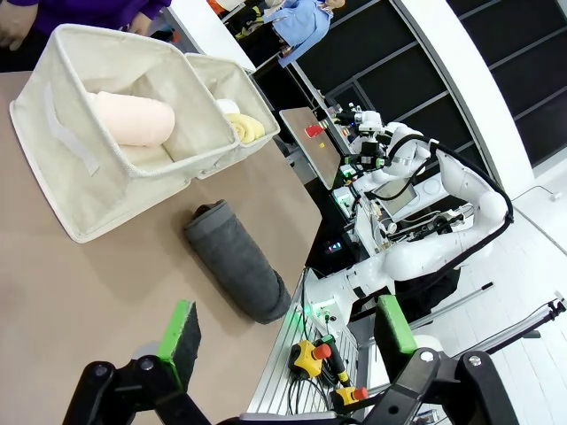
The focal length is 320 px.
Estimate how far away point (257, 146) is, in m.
0.715
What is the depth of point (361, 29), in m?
3.963
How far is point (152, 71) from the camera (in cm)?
48.9
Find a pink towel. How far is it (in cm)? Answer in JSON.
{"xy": [134, 119], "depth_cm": 41.5}
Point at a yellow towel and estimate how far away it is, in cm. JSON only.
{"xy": [249, 128], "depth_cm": 60.1}
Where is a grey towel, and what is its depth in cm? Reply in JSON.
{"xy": [237, 274], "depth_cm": 47.5}
